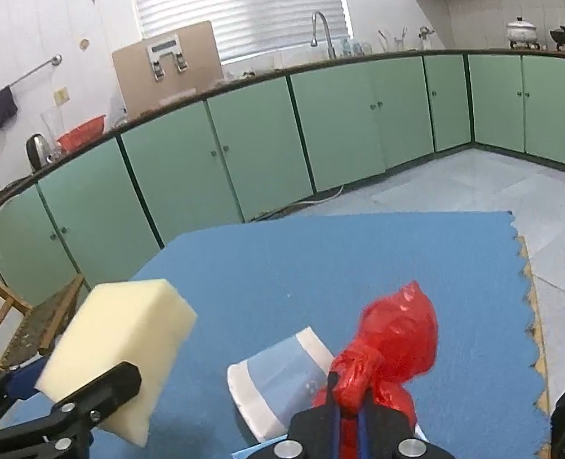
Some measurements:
the surface at (508, 15) range from camera:
6.4 feet
distance from the surface at (235, 182) to the surface at (128, 101):
2.5 feet
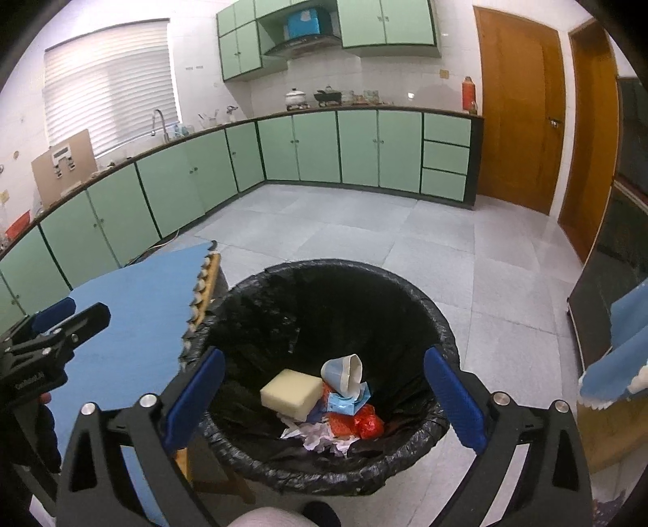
the surface at (372, 318) range from camera:
1.3 feet
distance from the surface at (372, 318) to the surface at (362, 345):
0.2 feet
